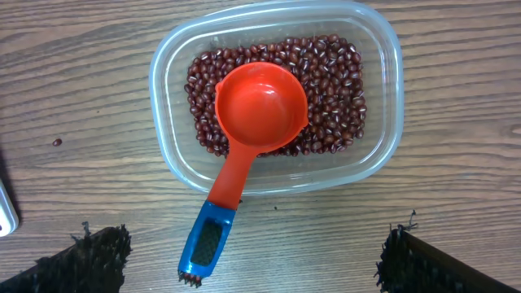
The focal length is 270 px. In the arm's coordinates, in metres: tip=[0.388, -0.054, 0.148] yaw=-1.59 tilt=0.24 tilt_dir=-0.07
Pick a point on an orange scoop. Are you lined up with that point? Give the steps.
Orange scoop: at (261, 101)
Going straight down, the gripper lands at: (256, 158)
Error right in the picture: about 0.003 m
Error up in the picture: about 0.048 m
Picture right, in the arm's axes = (cos(yaw), sin(yaw)) = (cos(-1.59), sin(-1.59)) = (-0.019, -1.000)
Picture up, in the arm's axes = (-sin(yaw), cos(yaw)) = (1.000, -0.019)
Move = error right * picture right + error up * picture up = 0.003 * (-0.019, -1.000) + 0.048 * (1.000, -0.019) = (0.048, -0.004) m
Goal = tip + move = (0.388, -0.054) + (0.048, -0.004) = (0.436, -0.058) m
Length of the move = sqrt(0.048^2 + (-0.004)^2) = 0.048 m
Lined up (within 0.02 m)? 0.048 >= 0.02, so no
